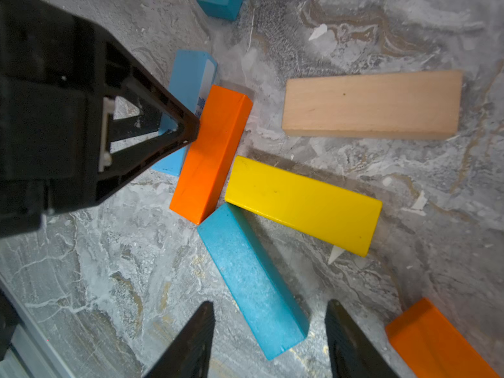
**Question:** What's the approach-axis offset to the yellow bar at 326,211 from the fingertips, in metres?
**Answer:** Approximately 0.043 m.

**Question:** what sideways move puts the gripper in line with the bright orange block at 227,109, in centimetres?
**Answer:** About 3.2 cm left, I think.

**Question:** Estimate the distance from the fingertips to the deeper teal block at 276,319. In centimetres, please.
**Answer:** roughly 3.9 cm

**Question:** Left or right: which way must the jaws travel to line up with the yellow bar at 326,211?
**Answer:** It's right for the yellow bar at 326,211.

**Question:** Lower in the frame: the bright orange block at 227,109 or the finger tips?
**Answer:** In the frame, the finger tips appear lower than the bright orange block at 227,109.

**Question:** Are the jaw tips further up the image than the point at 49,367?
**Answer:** Yep.

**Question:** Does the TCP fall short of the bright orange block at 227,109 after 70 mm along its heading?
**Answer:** yep

